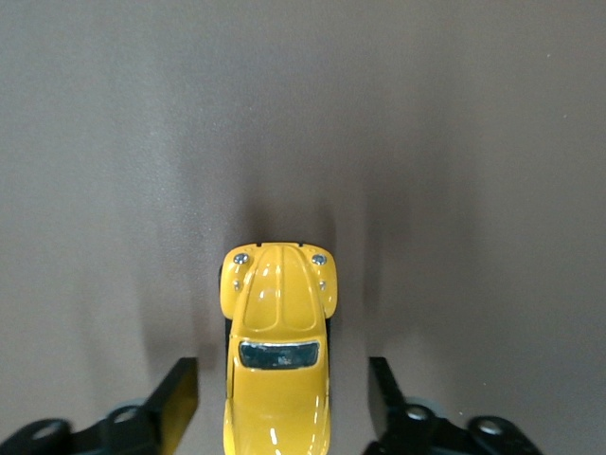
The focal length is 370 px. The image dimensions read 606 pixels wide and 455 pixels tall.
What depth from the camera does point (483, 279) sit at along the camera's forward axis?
0.17 meters

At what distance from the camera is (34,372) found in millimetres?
159

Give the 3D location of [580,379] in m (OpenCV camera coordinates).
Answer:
(0.138, 0.074, 0.182)

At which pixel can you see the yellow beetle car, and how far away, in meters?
(276, 352), 0.130 meters

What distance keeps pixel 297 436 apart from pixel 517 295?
120mm

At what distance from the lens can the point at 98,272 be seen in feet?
0.51

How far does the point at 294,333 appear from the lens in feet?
0.43

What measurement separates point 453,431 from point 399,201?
9.1cm

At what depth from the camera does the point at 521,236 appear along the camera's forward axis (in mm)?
170

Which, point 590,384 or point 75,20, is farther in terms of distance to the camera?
point 590,384

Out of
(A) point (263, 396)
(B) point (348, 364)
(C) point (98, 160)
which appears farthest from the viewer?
(B) point (348, 364)

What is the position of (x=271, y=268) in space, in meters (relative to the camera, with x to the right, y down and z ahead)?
(-0.013, 0.014, 0.135)

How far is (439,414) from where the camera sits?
0.584 ft

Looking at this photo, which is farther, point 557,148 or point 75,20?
point 557,148

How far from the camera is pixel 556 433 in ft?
0.61

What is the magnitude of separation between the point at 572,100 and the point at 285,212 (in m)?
0.14

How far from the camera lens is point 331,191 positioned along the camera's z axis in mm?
160

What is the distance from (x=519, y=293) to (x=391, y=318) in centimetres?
6.3
